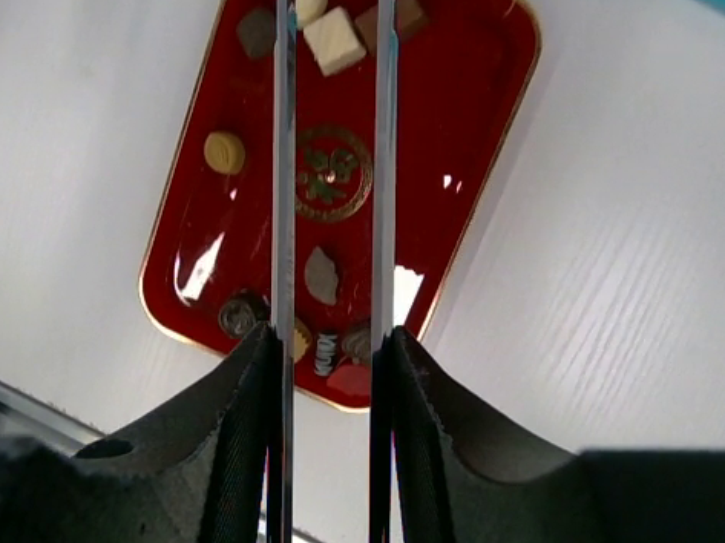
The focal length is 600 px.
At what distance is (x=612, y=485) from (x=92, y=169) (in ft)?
1.268

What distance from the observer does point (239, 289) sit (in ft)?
1.179

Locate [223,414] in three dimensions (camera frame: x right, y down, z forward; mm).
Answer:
(-20, 21, 88)

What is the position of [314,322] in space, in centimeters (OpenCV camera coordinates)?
(-2.8, 3.0, 35.3)

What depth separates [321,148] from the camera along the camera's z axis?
338mm

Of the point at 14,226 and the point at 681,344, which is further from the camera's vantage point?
the point at 14,226

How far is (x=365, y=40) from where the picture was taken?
12.32 inches

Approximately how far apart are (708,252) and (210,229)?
27.4 centimetres

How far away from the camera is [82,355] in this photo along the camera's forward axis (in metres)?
0.389

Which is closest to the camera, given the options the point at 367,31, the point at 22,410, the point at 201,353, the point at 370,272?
the point at 367,31

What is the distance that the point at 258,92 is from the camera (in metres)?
0.339

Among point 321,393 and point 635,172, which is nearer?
point 635,172

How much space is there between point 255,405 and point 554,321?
0.266 m

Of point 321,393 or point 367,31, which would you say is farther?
point 321,393

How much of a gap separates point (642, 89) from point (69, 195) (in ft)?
1.106

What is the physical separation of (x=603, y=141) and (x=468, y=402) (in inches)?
10.23

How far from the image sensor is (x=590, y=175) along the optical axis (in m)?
0.319

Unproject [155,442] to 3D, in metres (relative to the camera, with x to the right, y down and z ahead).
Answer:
(-0.026, 0.022, 0.075)

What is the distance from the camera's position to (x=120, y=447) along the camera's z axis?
2.86 inches

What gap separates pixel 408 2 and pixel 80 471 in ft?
1.002

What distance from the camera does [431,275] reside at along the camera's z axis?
337mm

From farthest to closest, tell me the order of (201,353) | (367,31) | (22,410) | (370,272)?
1. (22,410)
2. (201,353)
3. (370,272)
4. (367,31)

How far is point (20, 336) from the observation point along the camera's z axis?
1.294 feet
